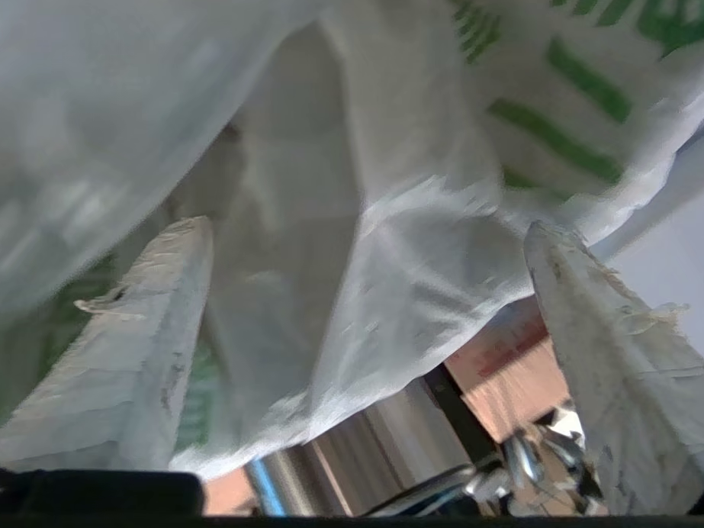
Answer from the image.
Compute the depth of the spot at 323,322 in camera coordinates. 0.14 meters
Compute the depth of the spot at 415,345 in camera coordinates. 0.15 meters
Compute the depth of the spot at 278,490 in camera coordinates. 0.46 meters
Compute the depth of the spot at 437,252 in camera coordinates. 0.14 meters
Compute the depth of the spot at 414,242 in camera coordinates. 0.14 meters
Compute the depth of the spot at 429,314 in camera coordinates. 0.14 meters
